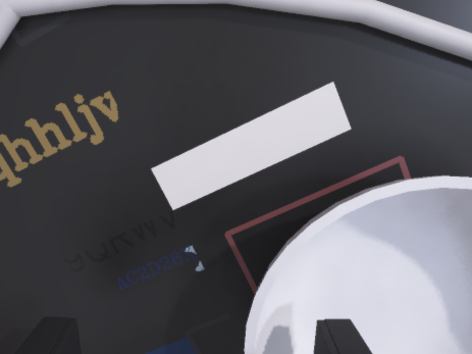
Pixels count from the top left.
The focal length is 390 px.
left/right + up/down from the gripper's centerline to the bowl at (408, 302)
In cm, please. Right 7.2 centimetres, up 0.2 centimetres.
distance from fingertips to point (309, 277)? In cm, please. 4.4 centimetres.
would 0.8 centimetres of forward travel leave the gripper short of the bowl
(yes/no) Yes.
